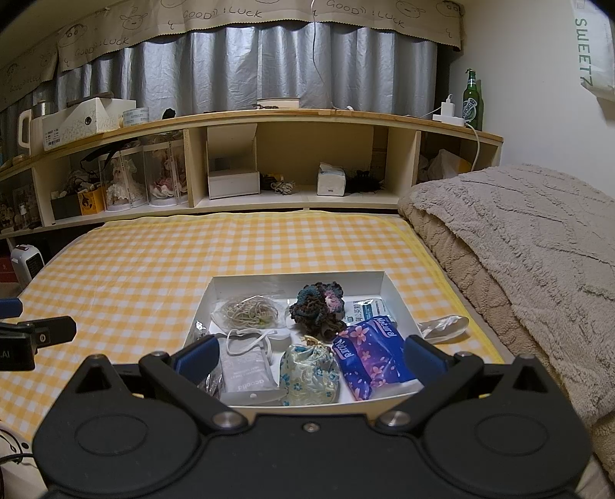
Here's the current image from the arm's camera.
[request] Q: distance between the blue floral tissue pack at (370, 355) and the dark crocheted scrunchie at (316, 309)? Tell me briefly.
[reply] My estimate is 110mm.
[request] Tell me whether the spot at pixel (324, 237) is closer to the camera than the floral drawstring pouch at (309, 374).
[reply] No.
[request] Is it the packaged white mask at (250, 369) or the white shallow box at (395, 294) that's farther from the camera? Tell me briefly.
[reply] the white shallow box
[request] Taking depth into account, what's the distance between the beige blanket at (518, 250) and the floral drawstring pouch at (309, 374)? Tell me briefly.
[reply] That's roughly 412mm.
